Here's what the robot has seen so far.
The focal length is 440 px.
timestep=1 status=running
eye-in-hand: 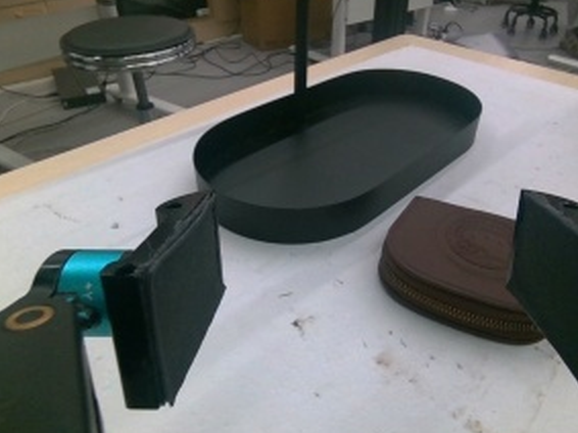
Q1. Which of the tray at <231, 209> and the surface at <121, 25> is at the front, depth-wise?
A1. tray at <231, 209>

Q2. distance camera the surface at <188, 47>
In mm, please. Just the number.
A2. 1129

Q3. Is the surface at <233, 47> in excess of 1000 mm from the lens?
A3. yes

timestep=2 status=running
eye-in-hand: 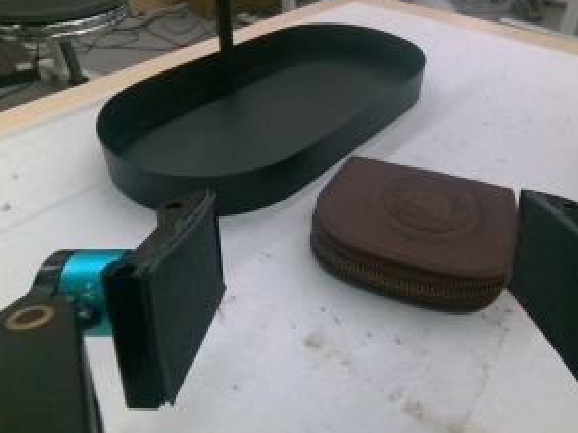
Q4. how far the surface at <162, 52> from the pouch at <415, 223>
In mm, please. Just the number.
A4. 2140

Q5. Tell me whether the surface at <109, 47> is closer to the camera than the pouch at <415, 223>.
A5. no

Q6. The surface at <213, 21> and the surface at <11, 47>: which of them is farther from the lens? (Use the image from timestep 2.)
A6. surface at <213, 21>

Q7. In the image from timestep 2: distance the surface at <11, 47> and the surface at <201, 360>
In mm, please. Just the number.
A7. 2260

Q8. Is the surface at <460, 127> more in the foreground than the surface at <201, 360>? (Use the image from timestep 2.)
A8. no

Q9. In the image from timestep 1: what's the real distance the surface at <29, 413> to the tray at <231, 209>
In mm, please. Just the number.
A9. 251

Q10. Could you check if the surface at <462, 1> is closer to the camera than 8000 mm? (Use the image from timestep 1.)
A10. yes

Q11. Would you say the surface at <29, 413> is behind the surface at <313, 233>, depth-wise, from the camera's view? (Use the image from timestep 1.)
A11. no

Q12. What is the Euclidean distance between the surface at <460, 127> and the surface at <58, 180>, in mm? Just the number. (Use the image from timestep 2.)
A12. 297

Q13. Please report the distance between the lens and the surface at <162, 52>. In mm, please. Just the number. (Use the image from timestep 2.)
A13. 2109

